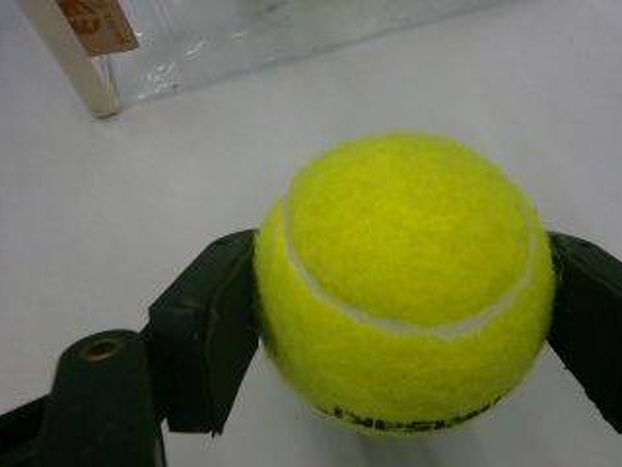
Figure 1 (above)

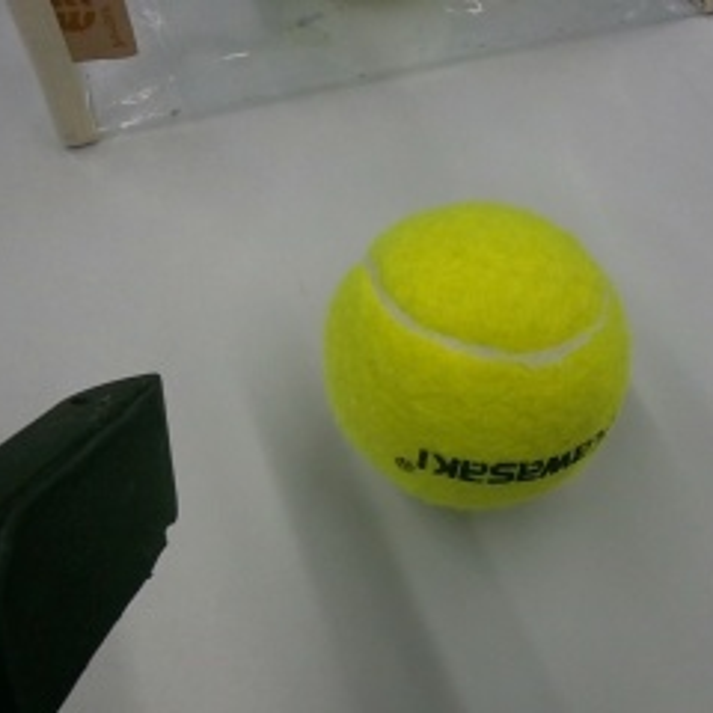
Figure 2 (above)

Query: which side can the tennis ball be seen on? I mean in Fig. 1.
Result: right
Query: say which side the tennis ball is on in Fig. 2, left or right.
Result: right
